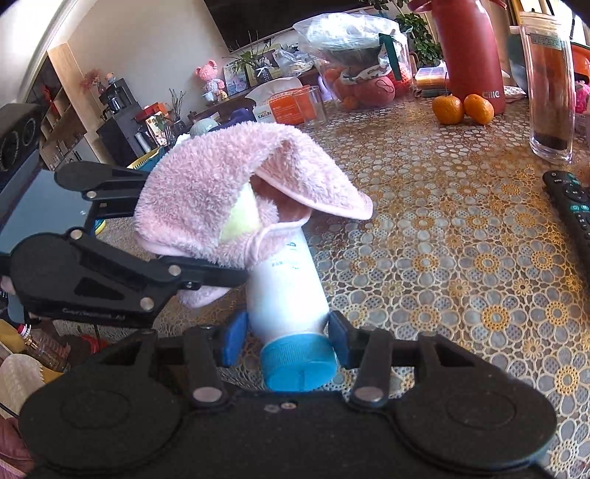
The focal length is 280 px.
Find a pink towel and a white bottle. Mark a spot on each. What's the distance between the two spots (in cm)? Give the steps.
Pink towel: at (189, 195), depth ~ 14.2 cm
White bottle: at (287, 305), depth ~ 13.7 cm
Gap in the image plane ~ 7.9 cm
Depth gap = 14.2 - 13.7 = 0.5 cm
Distance = sqrt(gap in the image plane**2 + depth gap**2) = sqrt(7.9**2 + 0.5**2) = 7.9 cm
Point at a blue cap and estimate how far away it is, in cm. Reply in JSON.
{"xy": [298, 363], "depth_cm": 11.3}
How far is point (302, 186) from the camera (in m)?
0.157
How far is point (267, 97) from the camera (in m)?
0.547
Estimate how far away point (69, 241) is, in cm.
11.2
